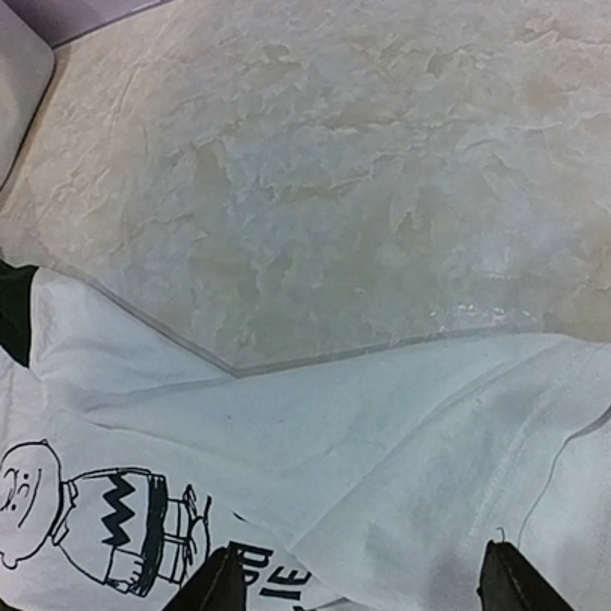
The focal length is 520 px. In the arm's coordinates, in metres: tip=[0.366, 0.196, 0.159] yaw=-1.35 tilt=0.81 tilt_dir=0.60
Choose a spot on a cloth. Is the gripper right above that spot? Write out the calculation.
Cloth: at (359, 478)
Spot straight below the gripper: (474, 508)
Offset right in the image: about -0.056 m
Offset up in the image: about 0.016 m
Image right, in the arm's axes = (cos(yaw), sin(yaw)) = (cos(-1.35), sin(-1.35)) = (0.219, -0.976)
Image up, in the arm's axes = (-sin(yaw), cos(yaw)) = (0.976, 0.219)
Move = offset right * image right + offset up * image up = -0.056 * (0.219, -0.976) + 0.016 * (0.976, 0.219) = (0.003, 0.058) m
New position = tip + move = (0.366, 0.196) + (0.003, 0.058) = (0.369, 0.254) m
Length of the move = sqrt(0.003^2 + 0.058^2) = 0.058 m
Lined up (within 0.02 m)? 0.058 >= 0.02, so no
